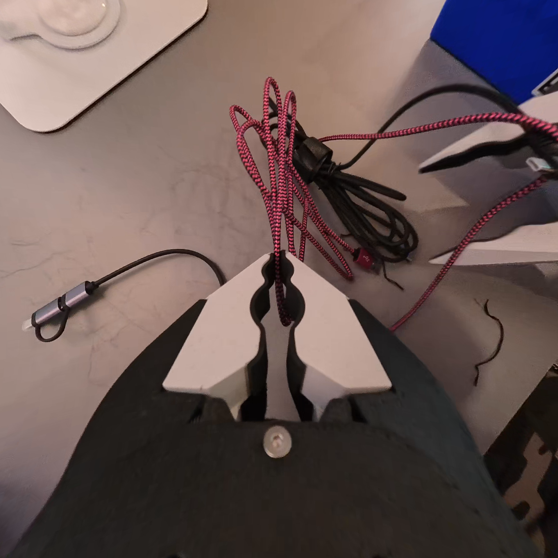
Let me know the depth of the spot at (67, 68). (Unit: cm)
Around 22.7 centimetres

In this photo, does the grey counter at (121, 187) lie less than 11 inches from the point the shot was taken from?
Yep

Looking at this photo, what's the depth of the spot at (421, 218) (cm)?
Around 22.0 centimetres

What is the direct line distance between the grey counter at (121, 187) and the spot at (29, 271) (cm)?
Around 10.7 centimetres

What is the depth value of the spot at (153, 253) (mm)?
Around 201 millimetres

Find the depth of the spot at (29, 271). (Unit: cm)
Around 20.5 centimetres

